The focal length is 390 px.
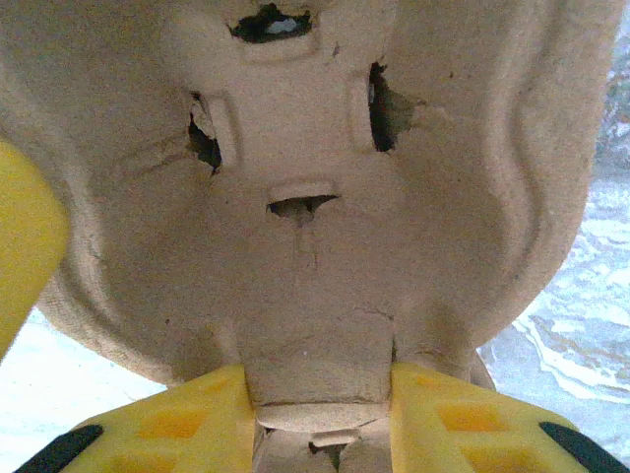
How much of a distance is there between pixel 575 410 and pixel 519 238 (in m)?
0.183

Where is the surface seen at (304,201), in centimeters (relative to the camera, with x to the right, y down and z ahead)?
(-0.3, -1.0, 11.2)

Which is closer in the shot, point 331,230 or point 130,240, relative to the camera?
point 130,240

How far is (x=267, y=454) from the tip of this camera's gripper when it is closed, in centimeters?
3.0

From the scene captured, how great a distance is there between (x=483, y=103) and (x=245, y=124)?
2.37 inches

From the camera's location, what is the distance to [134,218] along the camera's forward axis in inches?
3.26

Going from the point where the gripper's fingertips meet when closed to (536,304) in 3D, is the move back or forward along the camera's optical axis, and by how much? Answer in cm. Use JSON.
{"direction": "forward", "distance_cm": 7.9}

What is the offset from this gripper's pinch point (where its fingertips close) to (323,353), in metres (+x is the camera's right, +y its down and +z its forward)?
(0.000, -0.010, -0.011)

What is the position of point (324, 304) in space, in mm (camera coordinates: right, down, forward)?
(2, 15, 87)

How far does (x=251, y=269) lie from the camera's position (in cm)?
9.8

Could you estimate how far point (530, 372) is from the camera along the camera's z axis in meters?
0.190

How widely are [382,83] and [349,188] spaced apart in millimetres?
28

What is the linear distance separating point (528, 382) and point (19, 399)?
274 millimetres

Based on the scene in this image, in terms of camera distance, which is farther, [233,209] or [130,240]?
[233,209]

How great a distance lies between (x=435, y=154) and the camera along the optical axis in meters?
0.084

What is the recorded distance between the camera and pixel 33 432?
0.224 m

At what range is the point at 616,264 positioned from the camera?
162 mm

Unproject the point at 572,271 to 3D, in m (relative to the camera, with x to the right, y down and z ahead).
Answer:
(0.111, 0.015, 0.165)

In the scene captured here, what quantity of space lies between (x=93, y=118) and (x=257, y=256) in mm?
48

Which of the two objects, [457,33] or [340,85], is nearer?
[457,33]

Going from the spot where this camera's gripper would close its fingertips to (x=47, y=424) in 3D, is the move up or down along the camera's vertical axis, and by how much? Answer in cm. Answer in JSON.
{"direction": "down", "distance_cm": 7.3}

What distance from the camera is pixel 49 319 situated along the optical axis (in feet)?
0.248

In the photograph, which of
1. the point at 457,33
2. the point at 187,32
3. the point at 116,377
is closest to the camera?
the point at 457,33

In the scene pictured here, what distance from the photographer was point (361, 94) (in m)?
0.098

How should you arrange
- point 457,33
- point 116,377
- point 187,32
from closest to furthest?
point 457,33
point 187,32
point 116,377

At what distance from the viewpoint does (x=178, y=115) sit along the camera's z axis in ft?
0.314
